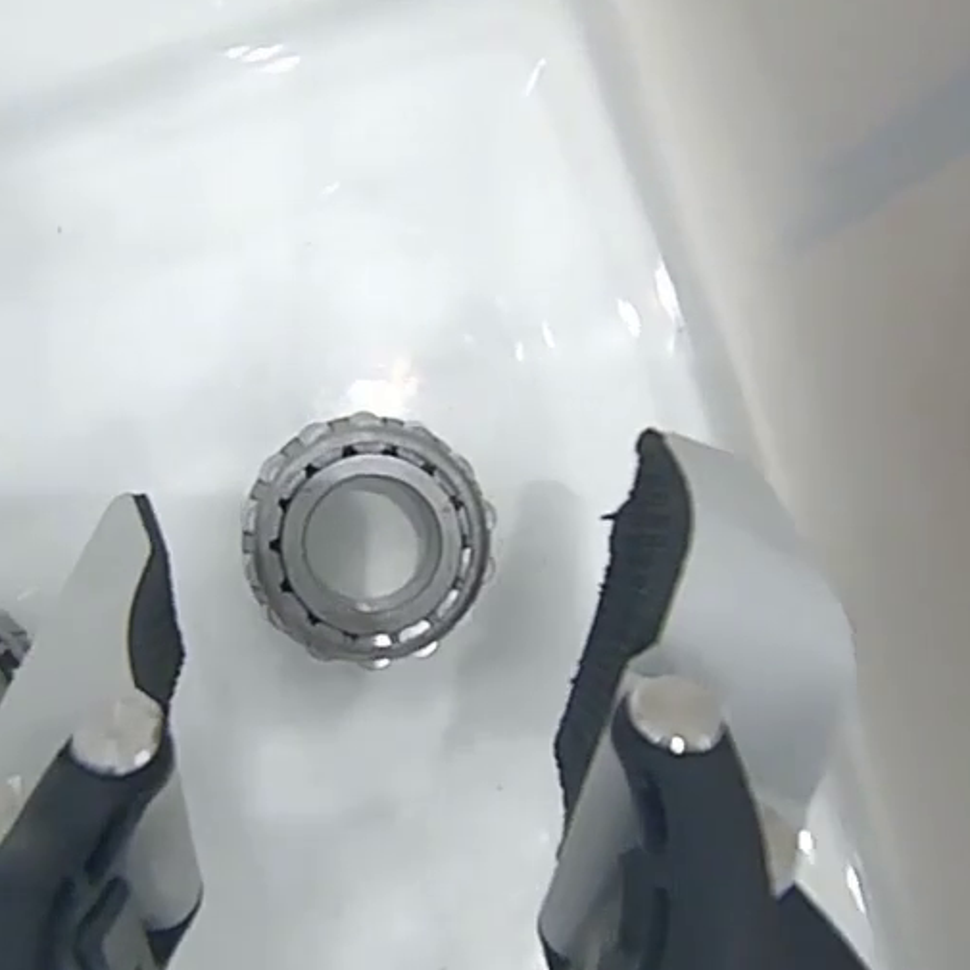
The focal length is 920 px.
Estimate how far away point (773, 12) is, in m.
0.11
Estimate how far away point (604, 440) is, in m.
0.14
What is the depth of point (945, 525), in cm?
10.8
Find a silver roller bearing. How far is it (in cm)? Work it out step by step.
Position in the image: (365, 523)
Edges: (278, 626), (454, 451)
Size in the image = sqrt((454 - 278)**2 + (626 - 451)**2) = 248 px
Real size ~ 3.5 cm
Distance from the camera = focal length * real size / size in the image = 920 * 3.5 / 248 = 13.0 cm
